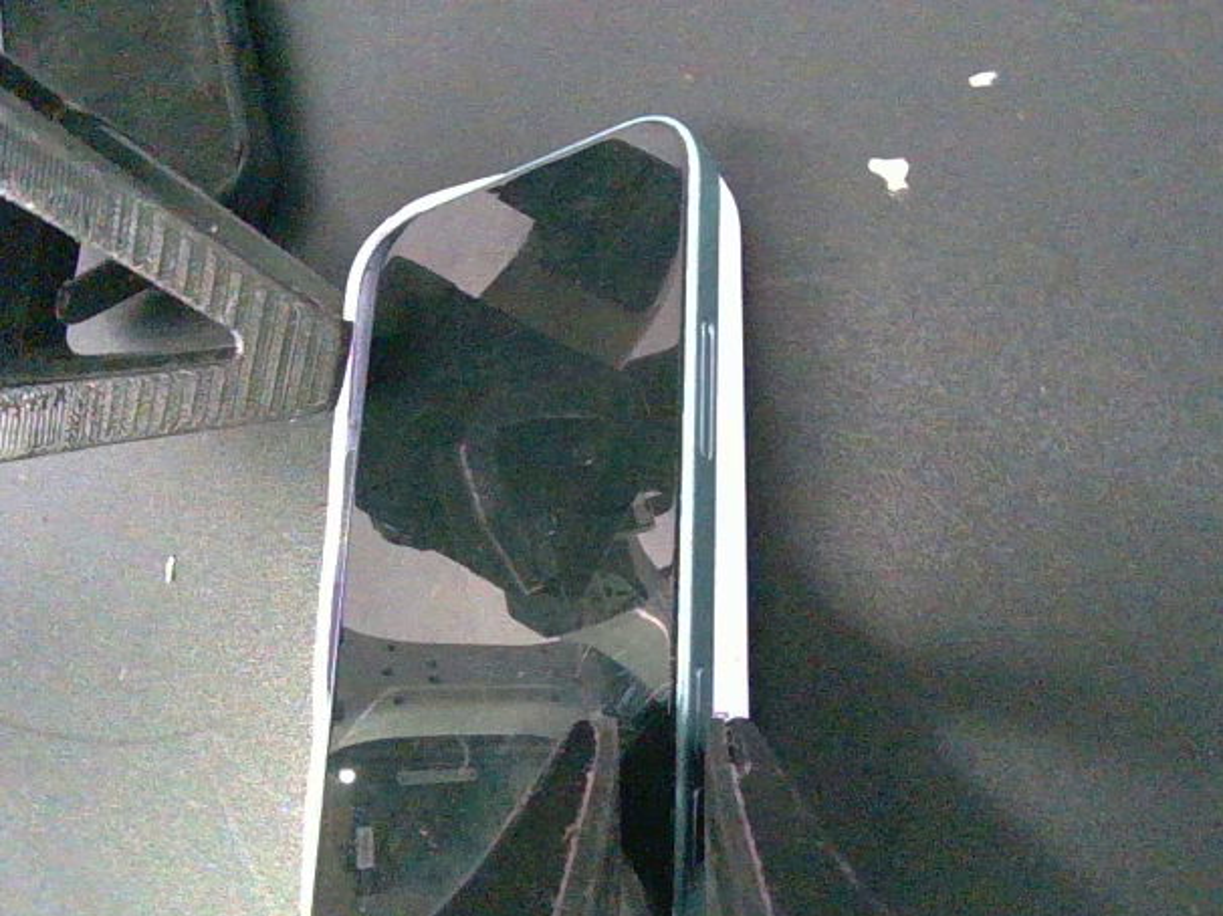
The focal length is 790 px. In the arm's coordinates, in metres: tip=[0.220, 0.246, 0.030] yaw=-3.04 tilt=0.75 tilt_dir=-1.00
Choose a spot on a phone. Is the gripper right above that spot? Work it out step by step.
Phone: at (535, 549)
Where the gripper would land: (660, 761)
Error right in the picture ≈ -0.021 m
Error up in the picture ≈ 0.028 m
Picture right, in the arm's axes = (cos(yaw), sin(yaw)) = (cos(-3.04), sin(-3.04)) = (-0.995, -0.101)
Picture up, in the arm's axes = (-sin(yaw), cos(yaw)) = (0.101, -0.995)
Move = error right * picture right + error up * picture up = -0.021 * (-0.995, -0.101) + 0.028 * (0.101, -0.995) = (0.024, -0.026) m
New position = tip + move = (0.220, 0.246) + (0.024, -0.026) = (0.244, 0.220) m
Length of the move = sqrt(0.024^2 + (-0.026)^2) = 0.035 m
Lined up (within 0.02 m)? 0.035 >= 0.02, so no
